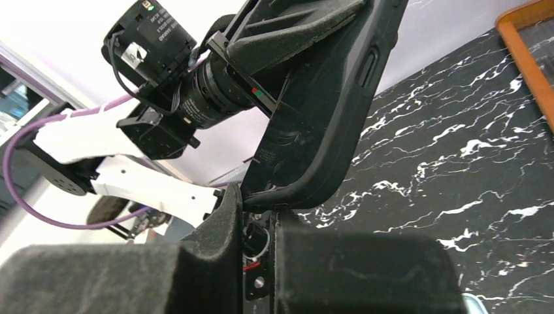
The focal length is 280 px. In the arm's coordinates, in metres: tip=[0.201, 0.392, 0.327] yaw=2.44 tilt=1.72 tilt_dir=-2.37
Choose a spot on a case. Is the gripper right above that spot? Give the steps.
Case: at (327, 111)
Going straight down, the gripper lands at: (262, 193)
Offset right in the image ≈ 0.051 m
Offset up in the image ≈ -0.001 m
Image right, in the arm's axes = (cos(yaw), sin(yaw)) = (cos(2.44), sin(2.44)) = (-0.764, 0.645)
Image up, in the arm's axes = (-sin(yaw), cos(yaw)) = (-0.645, -0.764)
Move = offset right × image right + offset up × image up = 0.051 × (-0.764, 0.645) + (-0.001) × (-0.645, -0.764) = (-0.038, 0.034) m
Goal = tip + move = (0.201, 0.392) + (-0.038, 0.034) = (0.163, 0.426) m
Length of the move = √((-0.038)² + 0.034²) = 0.051 m
Lined up (within 0.02 m)? 0.051 ≥ 0.02, so no
